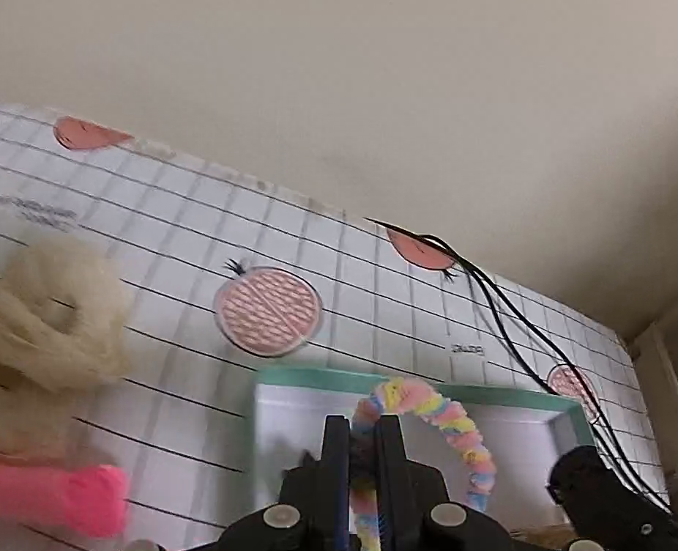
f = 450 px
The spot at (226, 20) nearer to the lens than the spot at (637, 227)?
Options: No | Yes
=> Yes
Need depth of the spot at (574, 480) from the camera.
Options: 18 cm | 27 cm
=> 18 cm
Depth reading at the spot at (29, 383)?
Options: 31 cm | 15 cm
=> 15 cm
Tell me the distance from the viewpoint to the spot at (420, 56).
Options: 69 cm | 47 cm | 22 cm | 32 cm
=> 32 cm
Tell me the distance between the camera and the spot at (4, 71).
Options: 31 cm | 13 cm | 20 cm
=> 31 cm
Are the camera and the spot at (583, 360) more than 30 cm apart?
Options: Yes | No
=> Yes
